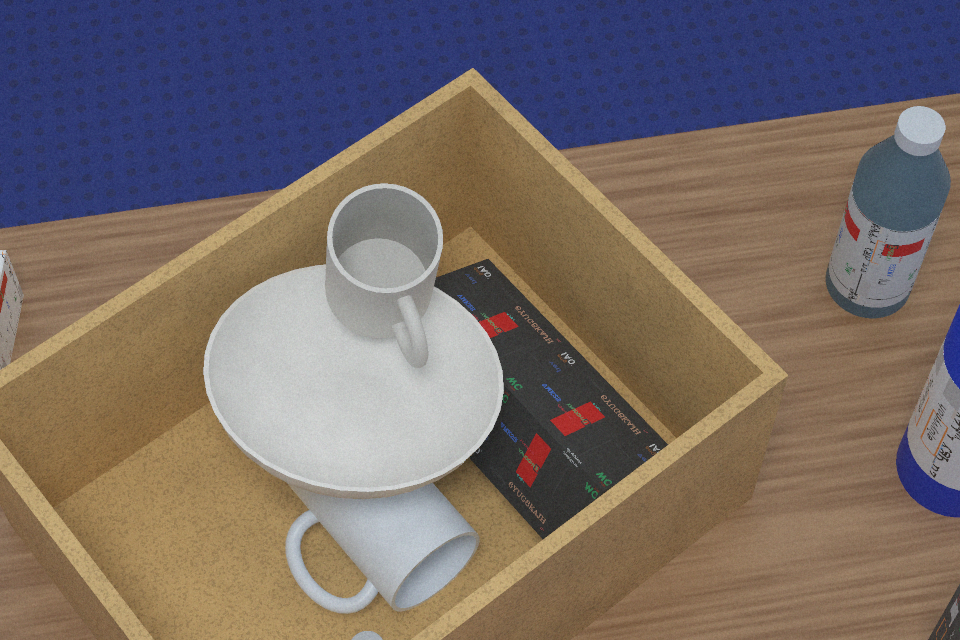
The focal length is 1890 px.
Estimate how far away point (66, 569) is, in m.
1.11
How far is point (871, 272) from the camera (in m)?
1.30
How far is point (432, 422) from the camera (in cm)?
120.9
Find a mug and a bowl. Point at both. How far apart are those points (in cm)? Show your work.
Mug: pixel (384, 256), depth ≈ 123.1 cm
Bowl: pixel (349, 391), depth ≈ 122.0 cm
Gap in the image plane ≈ 9.0 cm
Depth gap = 123.1 − 122.0 = 1.1 cm
Total distance = √(gap in the image plane² + depth gap²) = √(9.0² + 1.1²) = 9.1 cm
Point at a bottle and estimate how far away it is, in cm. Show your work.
Position in the image: (890, 217)
Edges: (848, 197), (935, 225)
Apparent size = √((935 − 848)² + (225 − 197)²) = 91 px
Actual size ≈ 6.0 cm
Distance = focal length × actual size / apparent size = 1890 × 6.0 / 91 = 124.6 cm
